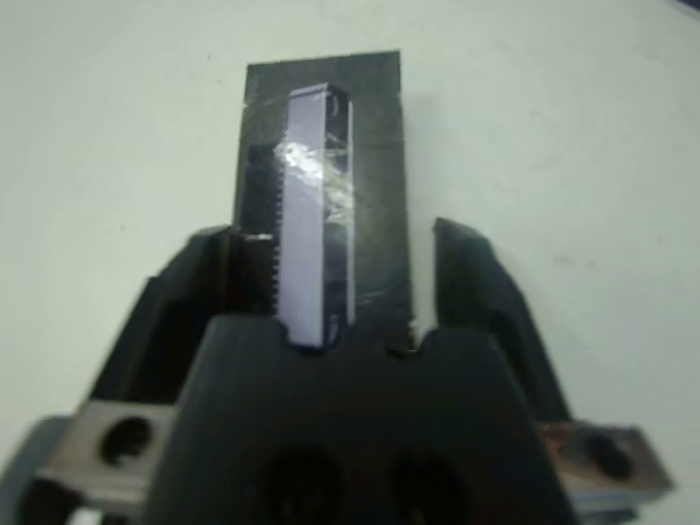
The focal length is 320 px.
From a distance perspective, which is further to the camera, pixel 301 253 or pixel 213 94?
pixel 213 94

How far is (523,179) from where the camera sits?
0.113 meters

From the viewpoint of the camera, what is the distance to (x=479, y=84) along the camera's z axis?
0.408 feet

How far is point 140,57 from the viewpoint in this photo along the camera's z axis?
149 mm

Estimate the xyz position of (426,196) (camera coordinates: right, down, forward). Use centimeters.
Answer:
(3.4, -2.5, 11.6)

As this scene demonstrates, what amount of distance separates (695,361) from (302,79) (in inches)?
5.88

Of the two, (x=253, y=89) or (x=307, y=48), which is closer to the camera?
(x=253, y=89)

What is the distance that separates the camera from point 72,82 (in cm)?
15.1

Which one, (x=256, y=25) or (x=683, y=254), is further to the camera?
(x=256, y=25)

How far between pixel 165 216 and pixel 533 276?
0.135 m

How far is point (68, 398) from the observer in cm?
11.5

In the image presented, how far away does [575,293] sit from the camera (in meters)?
0.102

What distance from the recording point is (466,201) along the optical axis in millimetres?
114

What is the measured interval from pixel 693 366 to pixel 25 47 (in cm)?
31.5

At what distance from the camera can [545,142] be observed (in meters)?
0.115

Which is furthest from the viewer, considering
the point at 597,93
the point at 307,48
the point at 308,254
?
the point at 307,48

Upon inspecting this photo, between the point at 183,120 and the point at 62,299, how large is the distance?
86 millimetres

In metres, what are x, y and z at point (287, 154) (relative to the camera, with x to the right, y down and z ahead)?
(-0.013, -0.033, 0.097)

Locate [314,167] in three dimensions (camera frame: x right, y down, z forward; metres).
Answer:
(-0.005, -0.028, 0.094)

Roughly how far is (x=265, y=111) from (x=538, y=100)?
0.330 ft

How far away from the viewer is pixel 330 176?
0.092m

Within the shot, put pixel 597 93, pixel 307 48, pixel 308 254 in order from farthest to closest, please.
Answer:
pixel 307 48 > pixel 597 93 > pixel 308 254

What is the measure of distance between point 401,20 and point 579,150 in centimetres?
8.8
